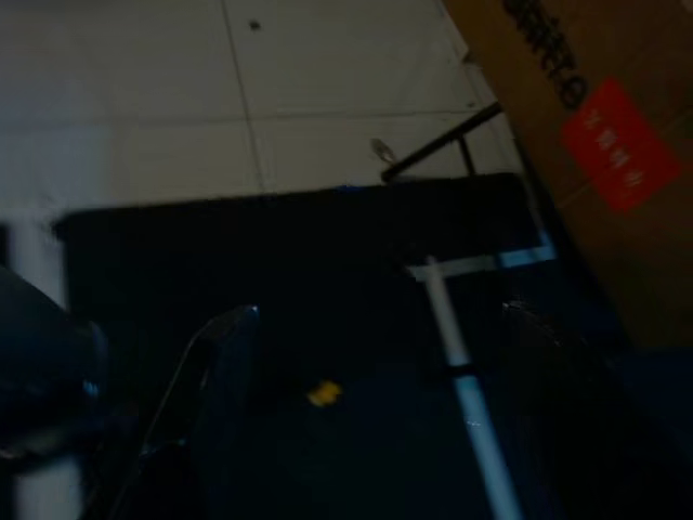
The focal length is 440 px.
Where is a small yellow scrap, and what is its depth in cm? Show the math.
Pixel: (323, 392)
Endpoints: (313, 405), (336, 383)
Size in the image = sqrt((336 - 313)**2 + (405 - 383)**2) = 32 px
Actual size ~ 4.9 cm
Distance from the camera = focal length * actual size / size in the image = 440 * 4.9 / 32 = 67.4 cm
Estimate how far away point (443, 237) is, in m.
0.91
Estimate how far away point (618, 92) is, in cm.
36.4
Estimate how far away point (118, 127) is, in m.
0.88
